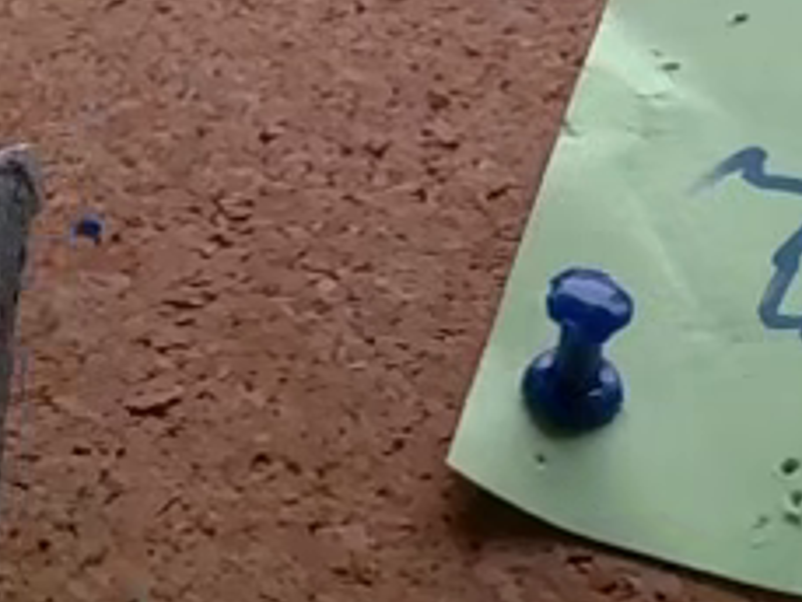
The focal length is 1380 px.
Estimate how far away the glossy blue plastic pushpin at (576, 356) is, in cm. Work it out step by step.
Physical size ≈ 1.4 cm
Opposite edges: (567, 436), (587, 266)
Apparent size = sqrt((587 - 567)^2 + (436 - 266)^2) = 171 px
Distance = focal length * physical size / apparent size = 1380 * 1.4 / 171 = 11.3 cm
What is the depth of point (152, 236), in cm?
12.8
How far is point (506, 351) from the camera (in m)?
0.12
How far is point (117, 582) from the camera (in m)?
0.10
